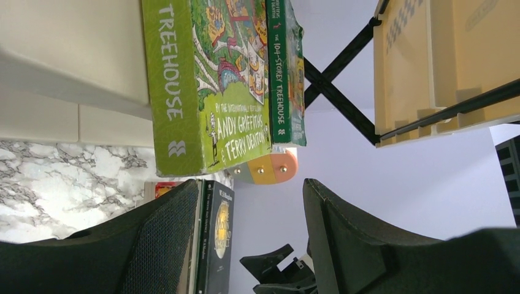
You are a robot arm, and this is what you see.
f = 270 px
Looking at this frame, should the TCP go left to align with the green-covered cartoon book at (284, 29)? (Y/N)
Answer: N
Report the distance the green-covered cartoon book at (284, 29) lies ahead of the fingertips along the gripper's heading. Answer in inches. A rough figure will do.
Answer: 10 inches
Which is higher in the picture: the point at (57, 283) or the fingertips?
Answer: the fingertips
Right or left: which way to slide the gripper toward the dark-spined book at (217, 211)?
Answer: left
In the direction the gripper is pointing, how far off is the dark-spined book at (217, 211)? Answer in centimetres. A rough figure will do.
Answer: 15 centimetres
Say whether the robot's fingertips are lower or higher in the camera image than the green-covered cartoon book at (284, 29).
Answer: lower
